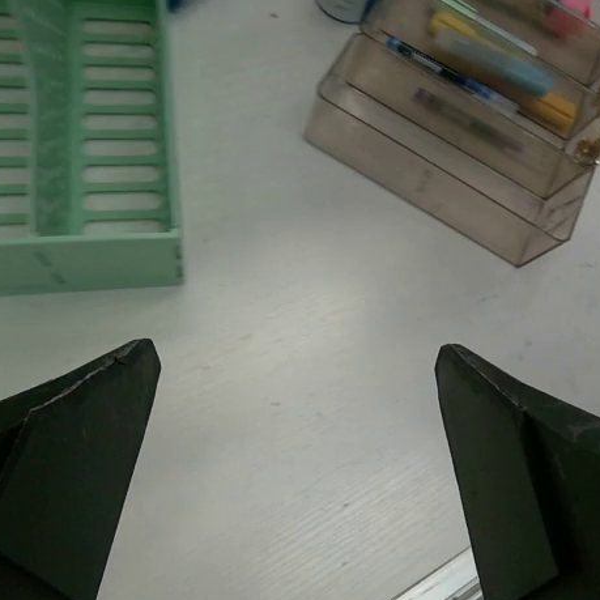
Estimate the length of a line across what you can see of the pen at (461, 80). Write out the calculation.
Actual span ≈ 14.4 cm
Edges: (388, 38), (515, 112)
Span in pixels = √((515 − 388)² + (112 − 38)²) = 147 px
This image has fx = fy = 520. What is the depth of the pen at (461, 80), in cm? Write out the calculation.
Depth = focal length × actual span / span in pixels = 520 × 14.4 / 147 = 50.9 cm
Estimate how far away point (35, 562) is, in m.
0.087
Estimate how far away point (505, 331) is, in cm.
43.2
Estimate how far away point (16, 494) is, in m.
0.081
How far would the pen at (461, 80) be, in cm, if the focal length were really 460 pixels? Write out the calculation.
Depth = focal length × actual span / span in pixels = 460 × 14.4 / 147 = 45.1 cm
